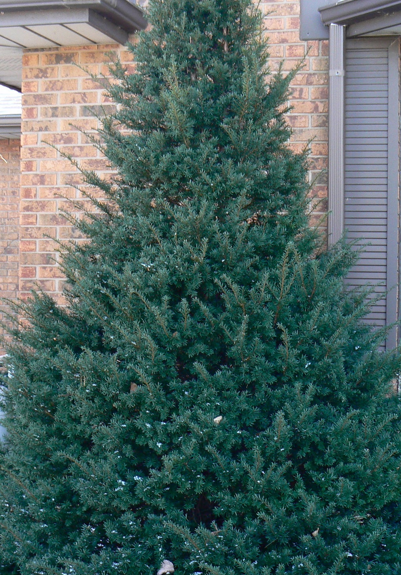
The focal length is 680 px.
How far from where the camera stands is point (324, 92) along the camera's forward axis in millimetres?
4354

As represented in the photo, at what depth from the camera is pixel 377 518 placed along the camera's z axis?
108 inches

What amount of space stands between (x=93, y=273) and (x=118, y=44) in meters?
2.17

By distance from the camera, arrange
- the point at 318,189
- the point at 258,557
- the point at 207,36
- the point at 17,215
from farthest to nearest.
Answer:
1. the point at 17,215
2. the point at 318,189
3. the point at 207,36
4. the point at 258,557

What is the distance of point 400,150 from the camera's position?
4318mm

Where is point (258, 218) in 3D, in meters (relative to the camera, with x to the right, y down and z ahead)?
(0.26, -0.31, 3.03)

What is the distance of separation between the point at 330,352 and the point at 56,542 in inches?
53.0

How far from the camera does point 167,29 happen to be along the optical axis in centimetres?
316

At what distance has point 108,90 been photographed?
3.20m

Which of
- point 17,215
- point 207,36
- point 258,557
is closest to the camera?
point 258,557

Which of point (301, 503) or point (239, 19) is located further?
point (239, 19)

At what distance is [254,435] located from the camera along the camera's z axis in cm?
271

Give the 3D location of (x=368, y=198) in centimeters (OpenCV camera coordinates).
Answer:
(105, -56, 430)

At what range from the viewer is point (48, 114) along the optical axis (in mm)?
4575

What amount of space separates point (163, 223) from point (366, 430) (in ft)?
3.88

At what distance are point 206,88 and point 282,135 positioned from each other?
1.30 ft

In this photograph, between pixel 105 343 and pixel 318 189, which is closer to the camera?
pixel 105 343

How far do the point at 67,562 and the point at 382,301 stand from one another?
2.54 meters

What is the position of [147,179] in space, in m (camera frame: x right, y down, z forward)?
(-0.24, -0.48, 3.03)

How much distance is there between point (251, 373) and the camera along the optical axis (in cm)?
275

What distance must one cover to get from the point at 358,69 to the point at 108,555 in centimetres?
324

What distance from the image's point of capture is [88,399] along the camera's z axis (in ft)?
9.18
